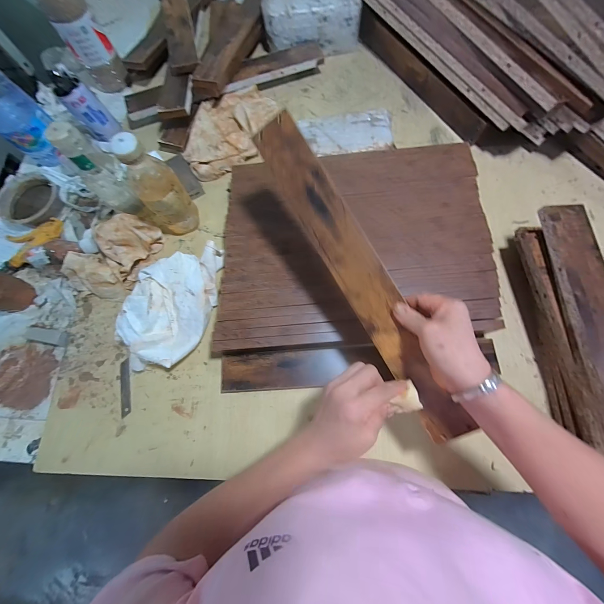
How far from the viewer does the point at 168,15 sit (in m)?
0.68

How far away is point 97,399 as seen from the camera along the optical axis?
0.50 m

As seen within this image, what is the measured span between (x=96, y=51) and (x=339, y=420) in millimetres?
940

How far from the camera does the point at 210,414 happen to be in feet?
1.57

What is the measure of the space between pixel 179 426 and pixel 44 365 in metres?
0.32

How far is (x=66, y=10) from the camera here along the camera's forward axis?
1.857 ft

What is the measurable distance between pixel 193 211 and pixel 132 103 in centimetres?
31.7

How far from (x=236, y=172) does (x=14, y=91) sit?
499 millimetres

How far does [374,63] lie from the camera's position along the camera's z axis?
0.68 meters

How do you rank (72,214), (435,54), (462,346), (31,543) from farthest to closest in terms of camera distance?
(31,543) → (72,214) → (435,54) → (462,346)

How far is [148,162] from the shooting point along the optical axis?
441mm

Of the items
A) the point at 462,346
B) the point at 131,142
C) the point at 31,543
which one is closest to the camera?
the point at 462,346

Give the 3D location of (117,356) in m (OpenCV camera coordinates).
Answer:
(-0.352, 0.104, 0.524)

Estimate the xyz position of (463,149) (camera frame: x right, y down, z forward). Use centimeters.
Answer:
(31.3, -29.5, 53.0)

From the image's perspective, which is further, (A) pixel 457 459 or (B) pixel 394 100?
(B) pixel 394 100

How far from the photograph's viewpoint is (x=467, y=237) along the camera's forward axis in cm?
47.7

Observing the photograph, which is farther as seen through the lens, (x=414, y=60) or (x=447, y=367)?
(x=414, y=60)

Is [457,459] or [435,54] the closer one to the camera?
[457,459]

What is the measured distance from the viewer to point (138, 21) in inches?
30.94

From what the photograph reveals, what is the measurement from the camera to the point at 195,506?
31.7 centimetres

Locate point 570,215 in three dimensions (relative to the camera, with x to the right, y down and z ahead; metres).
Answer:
(0.417, -0.135, 0.426)

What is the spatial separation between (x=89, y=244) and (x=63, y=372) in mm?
258

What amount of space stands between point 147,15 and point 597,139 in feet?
3.89
